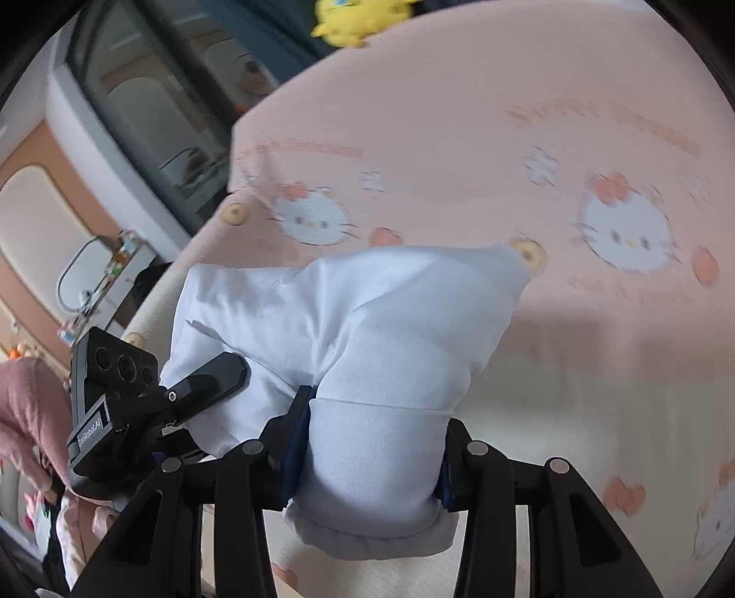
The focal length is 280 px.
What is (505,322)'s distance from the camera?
11.2 centimetres

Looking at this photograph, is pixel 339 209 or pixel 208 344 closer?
pixel 208 344

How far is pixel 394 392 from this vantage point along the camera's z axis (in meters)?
0.09

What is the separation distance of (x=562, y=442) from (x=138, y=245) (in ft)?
6.83

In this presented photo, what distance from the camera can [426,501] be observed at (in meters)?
0.08

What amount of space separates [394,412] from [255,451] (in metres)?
0.05

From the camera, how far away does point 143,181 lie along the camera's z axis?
1.03m

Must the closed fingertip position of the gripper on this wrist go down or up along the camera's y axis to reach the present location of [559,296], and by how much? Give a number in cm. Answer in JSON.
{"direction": "up", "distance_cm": 6.1}

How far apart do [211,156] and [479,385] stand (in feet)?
6.63

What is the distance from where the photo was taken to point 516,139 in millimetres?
312

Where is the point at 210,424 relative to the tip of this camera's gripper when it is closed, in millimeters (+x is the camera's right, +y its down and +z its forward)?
(-90, 26, 5)

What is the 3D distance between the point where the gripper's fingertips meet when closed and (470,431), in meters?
0.23

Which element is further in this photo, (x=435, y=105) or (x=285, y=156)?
(x=285, y=156)

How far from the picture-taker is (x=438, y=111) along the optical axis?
333 mm

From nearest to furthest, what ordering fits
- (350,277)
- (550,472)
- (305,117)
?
1. (550,472)
2. (350,277)
3. (305,117)

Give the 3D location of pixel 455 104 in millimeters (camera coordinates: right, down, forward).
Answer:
(132, -305, 313)

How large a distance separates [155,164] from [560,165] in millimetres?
1835

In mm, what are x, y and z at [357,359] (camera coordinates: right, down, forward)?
(-3, 16, 98)

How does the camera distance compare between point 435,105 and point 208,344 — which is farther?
point 435,105

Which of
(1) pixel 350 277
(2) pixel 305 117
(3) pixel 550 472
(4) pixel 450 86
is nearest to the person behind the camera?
(3) pixel 550 472

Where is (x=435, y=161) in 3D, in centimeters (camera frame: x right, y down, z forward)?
(11.4, -24.9, 40.4)

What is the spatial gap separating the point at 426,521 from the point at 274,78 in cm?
110.7

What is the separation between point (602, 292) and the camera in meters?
0.30

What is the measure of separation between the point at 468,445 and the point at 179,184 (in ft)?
6.21

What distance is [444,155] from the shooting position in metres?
0.39

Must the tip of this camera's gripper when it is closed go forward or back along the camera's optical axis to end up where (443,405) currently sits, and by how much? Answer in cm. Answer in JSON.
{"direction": "back", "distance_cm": 3.8}

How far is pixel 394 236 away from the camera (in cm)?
53.5
